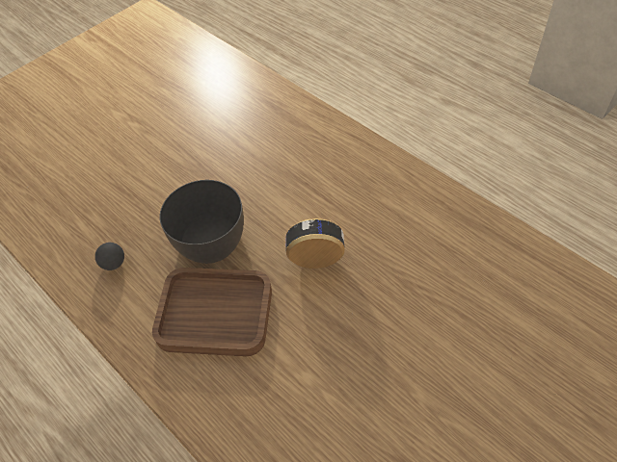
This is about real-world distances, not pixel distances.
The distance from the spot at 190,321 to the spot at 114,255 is 15.8 centimeters.
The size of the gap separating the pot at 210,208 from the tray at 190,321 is 1.2 centimeters.
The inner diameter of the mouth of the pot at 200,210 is 11.9 centimeters.
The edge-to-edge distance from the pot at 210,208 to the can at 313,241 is 6.8 centimeters.
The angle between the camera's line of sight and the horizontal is 54 deg.
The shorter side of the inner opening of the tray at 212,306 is 10.8 centimeters.
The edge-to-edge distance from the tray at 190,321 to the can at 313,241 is 4.0 centimeters.
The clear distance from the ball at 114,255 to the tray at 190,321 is 8.0 centimeters.
